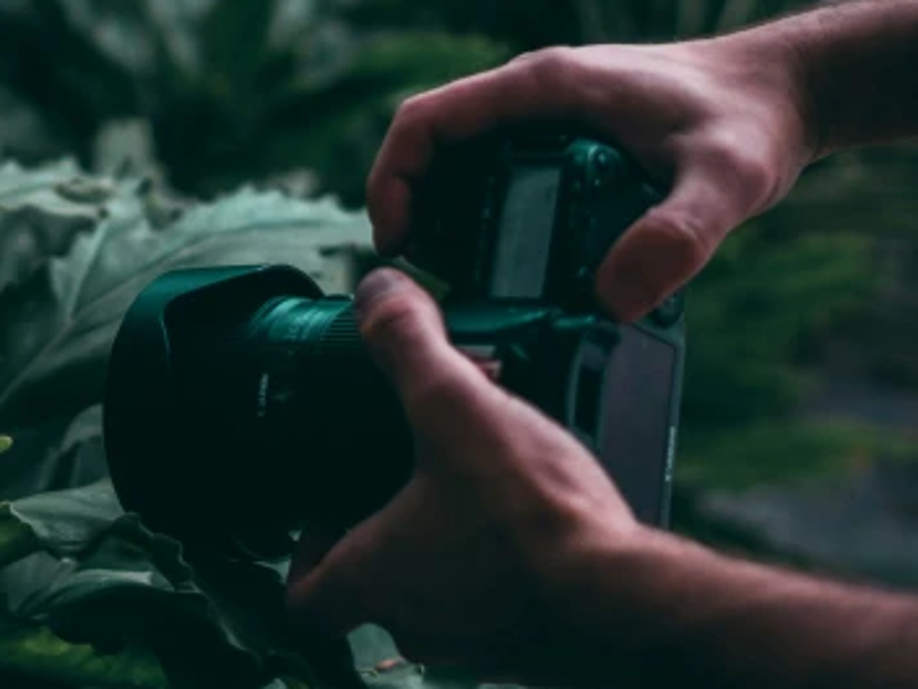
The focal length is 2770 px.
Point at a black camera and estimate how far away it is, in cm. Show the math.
Location: (323, 412)
Endpoints: (110, 453), (677, 297)
Size in pixels = sqrt((677 - 110)^2 + (453 - 297)^2) = 588 px
True size ≈ 18.5 cm
Depth = focal length * true size / size in pixels = 2770 * 18.5 / 588 = 87.2 cm
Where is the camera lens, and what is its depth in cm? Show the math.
Location: (250, 412)
Endpoints: (115, 349), (401, 482)
Size in pixels = sqrt((401 - 115)^2 + (482 - 349)^2) = 315 px
True size ≈ 10.0 cm
Depth = focal length * true size / size in pixels = 2770 * 10.0 / 315 = 87.9 cm
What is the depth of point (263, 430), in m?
0.87
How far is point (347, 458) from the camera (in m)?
0.85
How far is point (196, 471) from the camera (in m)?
0.88
